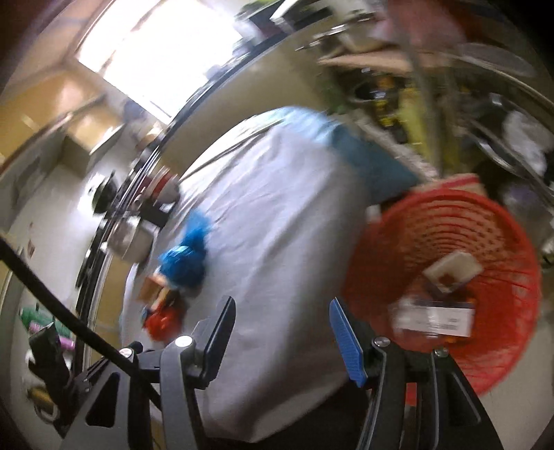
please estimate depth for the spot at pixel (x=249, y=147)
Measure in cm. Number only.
46.2
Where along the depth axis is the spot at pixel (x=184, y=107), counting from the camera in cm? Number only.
136.3
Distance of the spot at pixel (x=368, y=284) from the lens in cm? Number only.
24.4
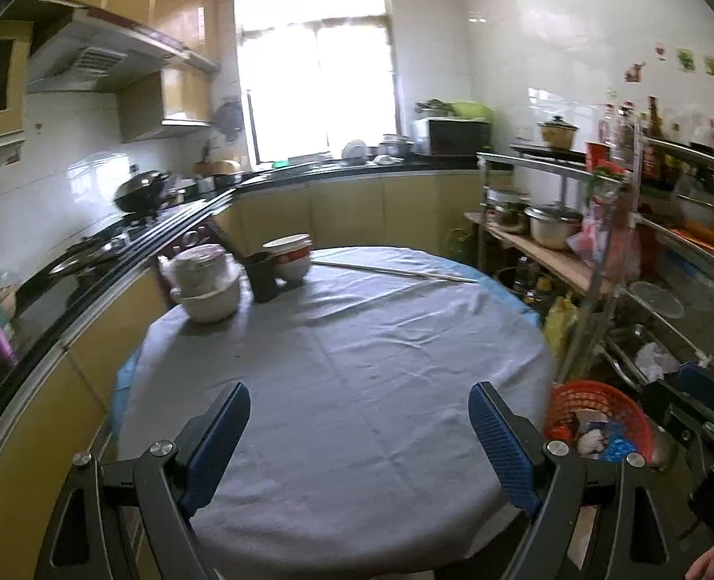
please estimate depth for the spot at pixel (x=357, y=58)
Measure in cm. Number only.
181.5
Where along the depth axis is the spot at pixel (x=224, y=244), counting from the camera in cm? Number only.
66.2
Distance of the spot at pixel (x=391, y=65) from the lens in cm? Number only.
185.1
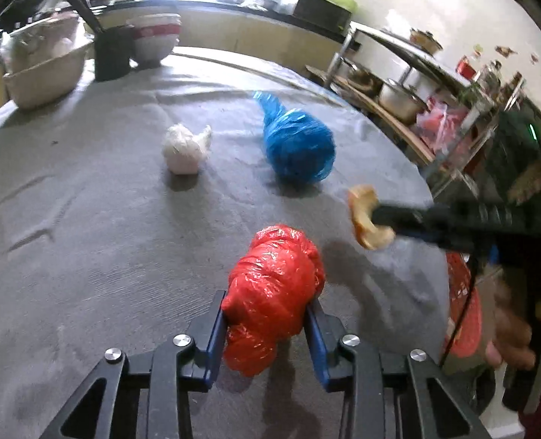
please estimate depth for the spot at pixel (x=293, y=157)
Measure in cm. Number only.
20.1
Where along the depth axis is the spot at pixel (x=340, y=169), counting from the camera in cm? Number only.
28.6
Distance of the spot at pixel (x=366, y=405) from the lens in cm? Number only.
4.3
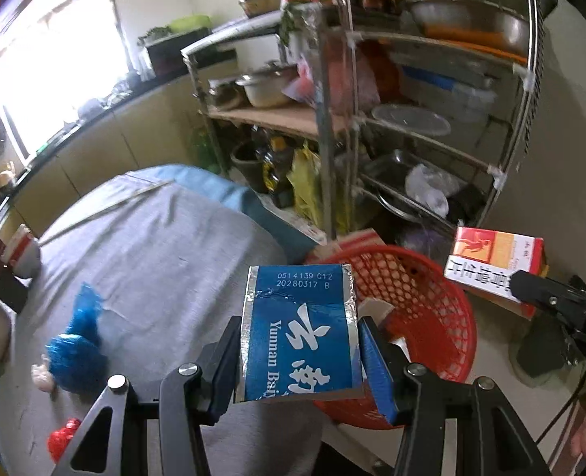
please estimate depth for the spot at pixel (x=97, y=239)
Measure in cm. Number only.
37.5
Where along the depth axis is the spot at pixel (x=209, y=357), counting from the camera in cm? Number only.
8.2
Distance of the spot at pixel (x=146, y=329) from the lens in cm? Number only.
23.7
